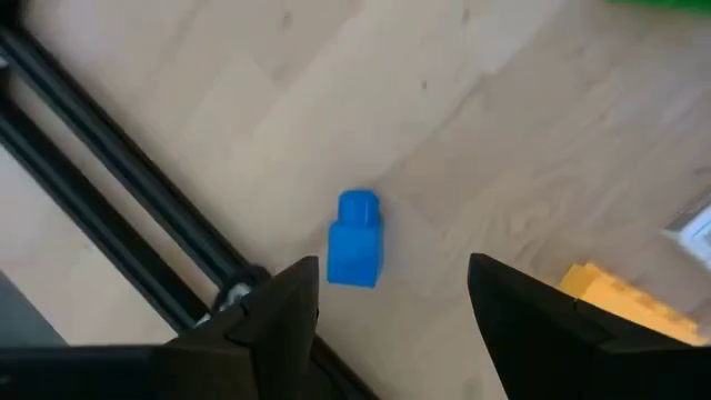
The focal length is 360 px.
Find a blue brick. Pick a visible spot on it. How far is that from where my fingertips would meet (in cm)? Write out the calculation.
Where the fingertips would meet: at (391, 266), depth ≈ 11.0 cm
Blue brick: at (356, 240), depth ≈ 22.6 cm
Forward = object depth − fingertip depth = 22.6 − 11.0 = 11.6 cm
Right of the fingertips ≈ -1.2 cm
Down from the fingertips ≈ 0.4 cm
Total distance = √(forward² + right² + down²) = √(11.6² + (-1.2)² + 0.4²) = 11.7 cm
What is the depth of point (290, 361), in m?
0.079
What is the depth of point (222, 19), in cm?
24.8
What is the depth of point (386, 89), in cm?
23.2
